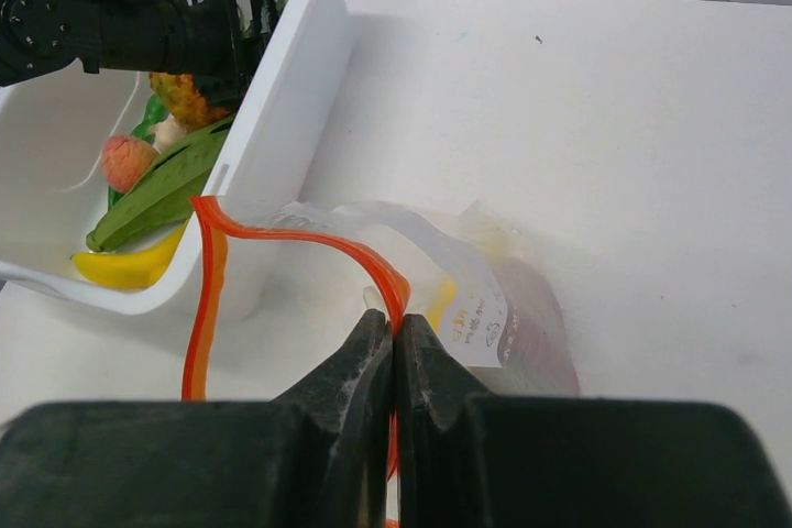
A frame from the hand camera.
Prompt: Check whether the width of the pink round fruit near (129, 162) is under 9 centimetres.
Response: yep

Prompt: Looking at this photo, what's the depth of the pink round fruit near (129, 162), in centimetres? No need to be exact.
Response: 52

